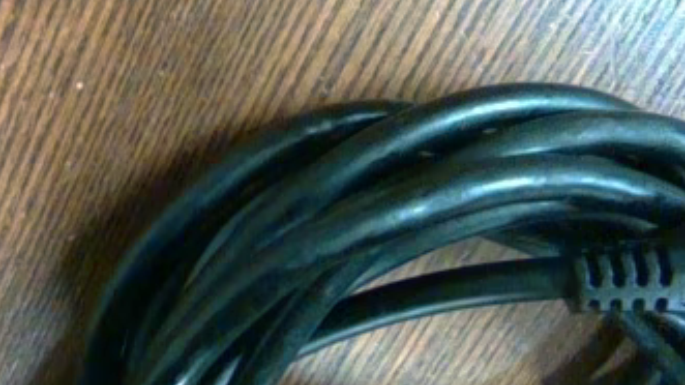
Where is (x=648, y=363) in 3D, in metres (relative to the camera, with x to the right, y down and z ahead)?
(0.052, 0.029, 0.121)

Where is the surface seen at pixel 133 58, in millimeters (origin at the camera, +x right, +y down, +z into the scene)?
(-29, -19, 91)

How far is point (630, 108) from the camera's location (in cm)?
9.7

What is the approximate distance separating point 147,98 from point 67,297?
3.4 cm

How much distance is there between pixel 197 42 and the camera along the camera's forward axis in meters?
0.09

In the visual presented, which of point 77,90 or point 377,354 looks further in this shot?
point 377,354

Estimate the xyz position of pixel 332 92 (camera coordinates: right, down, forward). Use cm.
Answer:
(-0.2, -1.5, 10.1)

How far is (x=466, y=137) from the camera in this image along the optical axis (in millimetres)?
88

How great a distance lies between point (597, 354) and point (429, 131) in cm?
6.8

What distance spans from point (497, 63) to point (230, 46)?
4.1cm

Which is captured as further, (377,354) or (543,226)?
(377,354)

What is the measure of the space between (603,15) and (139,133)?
0.236 feet

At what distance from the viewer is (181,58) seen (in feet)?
0.30

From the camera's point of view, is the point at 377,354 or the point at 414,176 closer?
the point at 414,176

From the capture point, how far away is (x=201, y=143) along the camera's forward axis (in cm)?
9.8

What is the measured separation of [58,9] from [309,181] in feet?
0.14

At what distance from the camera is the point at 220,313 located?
0.08 m

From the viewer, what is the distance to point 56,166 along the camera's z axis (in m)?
0.09

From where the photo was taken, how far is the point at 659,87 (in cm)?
11.5

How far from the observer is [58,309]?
10.0 cm

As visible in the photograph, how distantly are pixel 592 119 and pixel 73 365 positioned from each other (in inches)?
3.32
